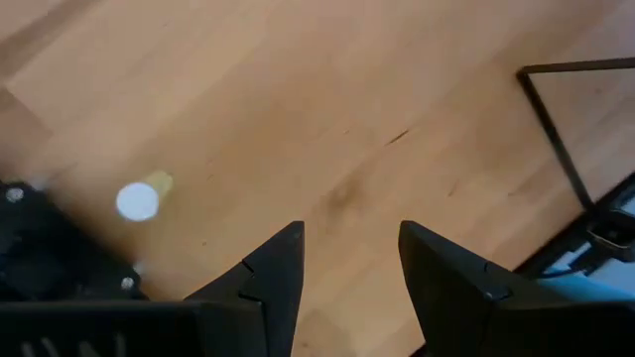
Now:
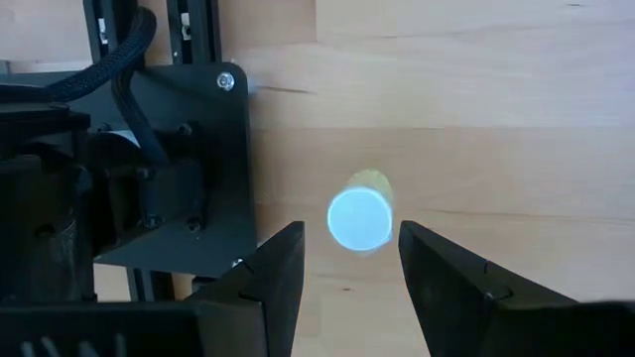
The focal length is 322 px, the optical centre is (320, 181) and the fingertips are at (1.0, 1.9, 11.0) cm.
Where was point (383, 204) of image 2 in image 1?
[149, 189]
